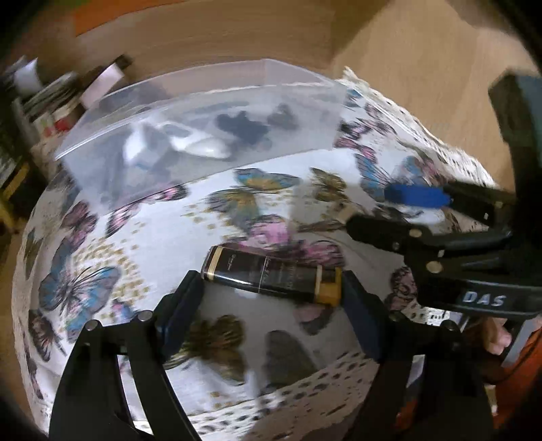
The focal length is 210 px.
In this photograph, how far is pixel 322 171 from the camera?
18.9 cm

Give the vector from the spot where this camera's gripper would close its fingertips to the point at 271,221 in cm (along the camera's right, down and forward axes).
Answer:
(0.0, -3.3, 1.9)

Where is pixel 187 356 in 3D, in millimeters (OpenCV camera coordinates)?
(-45, 74, 88)

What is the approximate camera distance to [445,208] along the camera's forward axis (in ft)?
0.49

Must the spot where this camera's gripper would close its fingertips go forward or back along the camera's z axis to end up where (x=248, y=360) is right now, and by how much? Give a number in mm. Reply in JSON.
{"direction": "back", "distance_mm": 39}

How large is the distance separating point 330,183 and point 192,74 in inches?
8.90

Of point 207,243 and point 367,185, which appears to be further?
point 367,185

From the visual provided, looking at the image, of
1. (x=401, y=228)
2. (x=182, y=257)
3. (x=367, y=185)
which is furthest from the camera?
(x=367, y=185)

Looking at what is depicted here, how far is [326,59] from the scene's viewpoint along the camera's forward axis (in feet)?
1.21

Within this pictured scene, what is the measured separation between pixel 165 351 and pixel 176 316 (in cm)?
1.7

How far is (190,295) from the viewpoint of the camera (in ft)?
0.30

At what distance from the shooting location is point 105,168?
0.11 metres

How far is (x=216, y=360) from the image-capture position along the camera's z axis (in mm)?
90

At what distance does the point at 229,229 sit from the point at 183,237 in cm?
3.3

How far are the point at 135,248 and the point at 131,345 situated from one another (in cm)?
9.1

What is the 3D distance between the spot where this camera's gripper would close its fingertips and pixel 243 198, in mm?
63

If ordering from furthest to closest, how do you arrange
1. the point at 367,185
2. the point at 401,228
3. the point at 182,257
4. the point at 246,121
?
the point at 367,185
the point at 246,121
the point at 182,257
the point at 401,228

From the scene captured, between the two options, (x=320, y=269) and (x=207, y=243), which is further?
(x=207, y=243)

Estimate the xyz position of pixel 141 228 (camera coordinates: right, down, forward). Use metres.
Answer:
(-0.098, 0.007, 0.135)

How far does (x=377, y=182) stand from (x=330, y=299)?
0.14 meters

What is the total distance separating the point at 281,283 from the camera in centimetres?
10.8

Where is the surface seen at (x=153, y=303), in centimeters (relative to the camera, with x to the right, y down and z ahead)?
(-7.2, 5.1, 10.5)

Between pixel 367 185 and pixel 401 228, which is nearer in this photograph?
pixel 401 228

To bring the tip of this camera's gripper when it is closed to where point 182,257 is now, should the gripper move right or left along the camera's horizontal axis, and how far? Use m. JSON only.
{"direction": "left", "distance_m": 0.058}

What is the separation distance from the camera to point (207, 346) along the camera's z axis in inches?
3.69

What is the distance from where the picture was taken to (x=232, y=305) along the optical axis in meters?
0.11
